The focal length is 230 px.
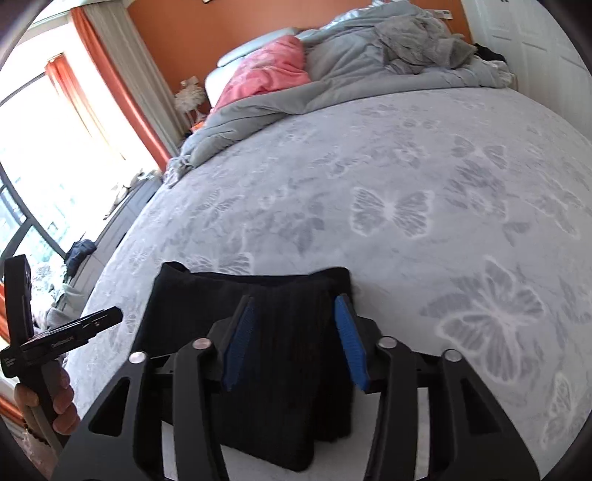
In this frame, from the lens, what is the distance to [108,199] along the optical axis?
1.32 metres

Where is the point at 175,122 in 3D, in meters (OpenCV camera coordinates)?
(-1.114, -1.104, 1.705)

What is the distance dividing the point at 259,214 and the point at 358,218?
18.5 cm

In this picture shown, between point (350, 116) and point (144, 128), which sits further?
point (144, 128)

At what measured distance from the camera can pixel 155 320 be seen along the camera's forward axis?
0.789 feet

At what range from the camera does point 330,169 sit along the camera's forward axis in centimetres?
43.5

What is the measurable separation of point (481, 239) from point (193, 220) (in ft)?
1.83

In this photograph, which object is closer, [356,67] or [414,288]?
[414,288]

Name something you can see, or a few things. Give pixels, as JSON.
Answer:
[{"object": "bright window", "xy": [37, 166]}, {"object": "dark garment", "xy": [79, 252]}, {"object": "orange wall", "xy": [207, 37]}]

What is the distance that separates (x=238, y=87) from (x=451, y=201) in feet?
3.47

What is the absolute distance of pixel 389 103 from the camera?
60.9cm

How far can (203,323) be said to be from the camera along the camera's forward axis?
22.7cm

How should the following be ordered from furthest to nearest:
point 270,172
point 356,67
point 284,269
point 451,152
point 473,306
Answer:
point 356,67, point 270,172, point 451,152, point 284,269, point 473,306

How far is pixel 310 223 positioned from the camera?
1.139ft

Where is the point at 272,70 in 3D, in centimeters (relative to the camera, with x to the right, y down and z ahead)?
(-10.3, -76.9, 81.5)

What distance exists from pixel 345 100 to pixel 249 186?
0.55 metres

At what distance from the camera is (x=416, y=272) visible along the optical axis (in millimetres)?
228

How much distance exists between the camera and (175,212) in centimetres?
58.7
